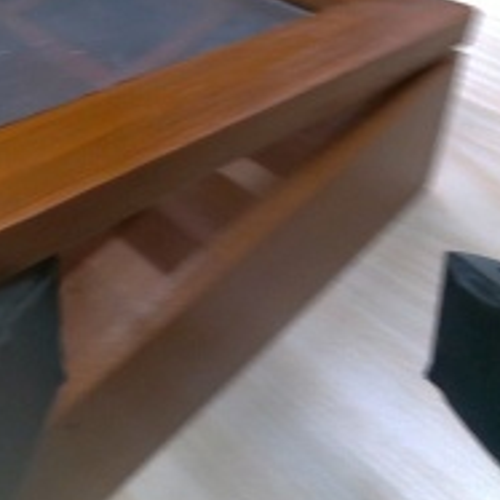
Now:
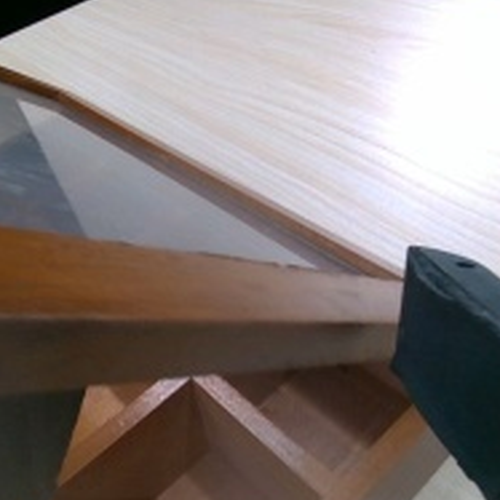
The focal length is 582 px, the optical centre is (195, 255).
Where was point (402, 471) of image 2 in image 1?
[357, 186]
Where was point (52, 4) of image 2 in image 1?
out of view
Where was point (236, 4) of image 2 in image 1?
out of view
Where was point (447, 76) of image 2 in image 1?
out of view
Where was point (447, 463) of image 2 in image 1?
[410, 213]
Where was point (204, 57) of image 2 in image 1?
out of view
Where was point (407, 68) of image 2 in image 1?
out of view
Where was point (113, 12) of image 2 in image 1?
out of view
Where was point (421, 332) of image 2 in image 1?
on the gripper
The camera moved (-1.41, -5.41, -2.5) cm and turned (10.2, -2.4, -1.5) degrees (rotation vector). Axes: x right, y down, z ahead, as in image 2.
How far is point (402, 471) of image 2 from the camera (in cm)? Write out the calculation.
In image 1: (357, 186)
Lens distortion: small
Corrected for the turn = (357, 186) rotated by (-10.2, 2.4, 1.5) degrees = (383, 294)
Disparity in y = 294 − 471 = -177 px
Pixels from centre = 294 − 255 = 39 px
Depth = (focal length × move down − pixels from centre × move ahead) / disparity = (582 × (-5.41) − 39 × (-2.5)) / (-177) = (-3148.62 − (-97.5)) / (-177) = -3051.12 / (-177) = 17.2 cm
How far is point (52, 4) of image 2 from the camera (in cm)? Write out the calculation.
In image 1: out of view, so can't triangulate
Depth ≈ 96.4 cm
